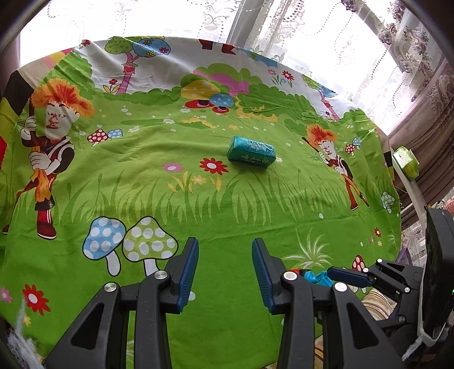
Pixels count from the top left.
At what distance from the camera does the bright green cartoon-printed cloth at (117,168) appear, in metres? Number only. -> 0.20
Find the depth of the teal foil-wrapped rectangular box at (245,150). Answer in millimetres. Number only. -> 246
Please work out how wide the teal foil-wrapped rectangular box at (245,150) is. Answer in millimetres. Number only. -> 36
